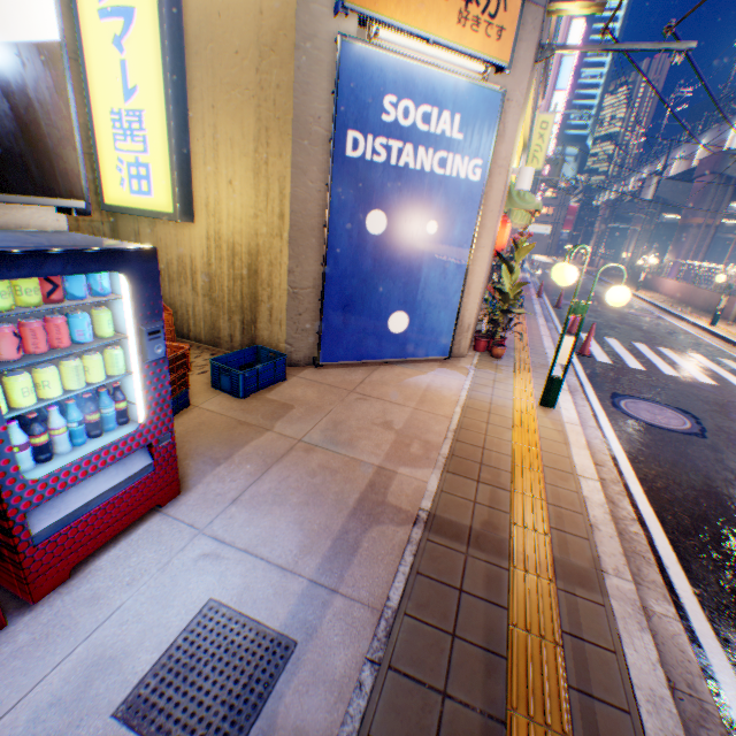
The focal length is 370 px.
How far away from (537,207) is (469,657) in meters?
8.38

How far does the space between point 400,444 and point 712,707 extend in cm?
298

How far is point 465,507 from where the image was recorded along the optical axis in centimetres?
348

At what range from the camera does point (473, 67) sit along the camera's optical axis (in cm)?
527

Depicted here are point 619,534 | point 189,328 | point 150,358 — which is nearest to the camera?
point 150,358

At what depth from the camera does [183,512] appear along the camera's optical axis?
3.05 metres

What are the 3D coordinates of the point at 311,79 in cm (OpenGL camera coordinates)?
(-73, 371, -473)

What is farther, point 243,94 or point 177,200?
point 177,200

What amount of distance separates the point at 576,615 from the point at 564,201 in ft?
264

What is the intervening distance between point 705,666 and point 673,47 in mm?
8065

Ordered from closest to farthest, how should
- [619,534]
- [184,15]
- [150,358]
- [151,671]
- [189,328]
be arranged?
[151,671] < [150,358] < [619,534] < [184,15] < [189,328]

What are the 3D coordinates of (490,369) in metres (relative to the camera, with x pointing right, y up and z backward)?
(2.37, -0.03, -7.13)

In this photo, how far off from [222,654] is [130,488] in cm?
131

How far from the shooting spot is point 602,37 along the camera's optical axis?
19.5ft

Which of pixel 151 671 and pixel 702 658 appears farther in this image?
pixel 702 658

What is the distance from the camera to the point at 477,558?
296cm

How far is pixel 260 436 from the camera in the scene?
4188mm

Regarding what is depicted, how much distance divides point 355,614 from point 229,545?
1083mm

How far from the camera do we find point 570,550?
314cm

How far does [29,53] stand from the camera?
2.15m

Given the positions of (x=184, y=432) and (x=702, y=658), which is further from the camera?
(x=184, y=432)

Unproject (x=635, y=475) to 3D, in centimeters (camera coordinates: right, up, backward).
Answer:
(341, -137, -469)

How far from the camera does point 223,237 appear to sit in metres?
5.75
